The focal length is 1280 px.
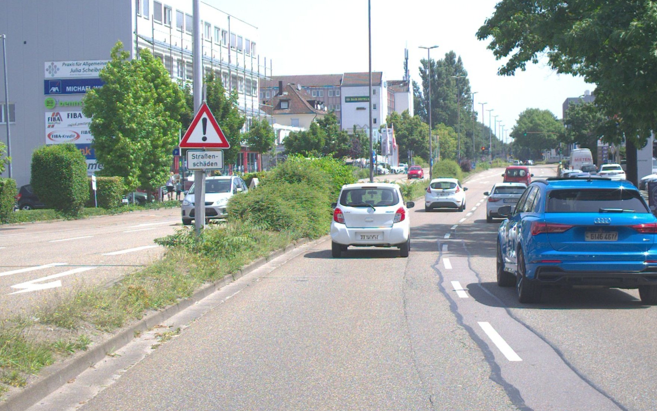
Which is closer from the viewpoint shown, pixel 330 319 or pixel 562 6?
pixel 330 319

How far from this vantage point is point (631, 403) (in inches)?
356

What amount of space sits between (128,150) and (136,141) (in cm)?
71

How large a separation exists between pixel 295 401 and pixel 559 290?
272 inches

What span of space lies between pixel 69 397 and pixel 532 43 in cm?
3282

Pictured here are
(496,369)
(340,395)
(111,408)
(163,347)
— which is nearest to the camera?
(111,408)

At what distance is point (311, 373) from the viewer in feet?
33.9

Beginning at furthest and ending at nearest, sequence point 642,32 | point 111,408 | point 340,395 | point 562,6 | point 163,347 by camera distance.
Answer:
1. point 562,6
2. point 642,32
3. point 163,347
4. point 340,395
5. point 111,408

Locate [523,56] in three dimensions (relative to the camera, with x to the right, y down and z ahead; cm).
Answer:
(616, -468, 4043)

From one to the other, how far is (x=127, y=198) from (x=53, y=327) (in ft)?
153

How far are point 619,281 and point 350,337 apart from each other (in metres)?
3.75

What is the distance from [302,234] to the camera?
30.5m

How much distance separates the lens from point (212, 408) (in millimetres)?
8756

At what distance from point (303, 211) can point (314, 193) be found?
212 centimetres

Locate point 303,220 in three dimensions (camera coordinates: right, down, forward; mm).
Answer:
(-611, 360, 31187)

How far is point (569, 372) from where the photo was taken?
34.2ft

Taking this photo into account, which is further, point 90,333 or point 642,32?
point 642,32

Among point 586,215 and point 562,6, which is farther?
point 562,6

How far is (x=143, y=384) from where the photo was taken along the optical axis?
9.83m

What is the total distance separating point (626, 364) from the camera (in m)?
11.0

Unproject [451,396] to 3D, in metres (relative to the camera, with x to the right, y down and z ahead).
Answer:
(0.89, 1.38, 9.30)

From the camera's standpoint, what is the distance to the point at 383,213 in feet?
83.6

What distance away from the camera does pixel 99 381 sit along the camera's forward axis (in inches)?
390
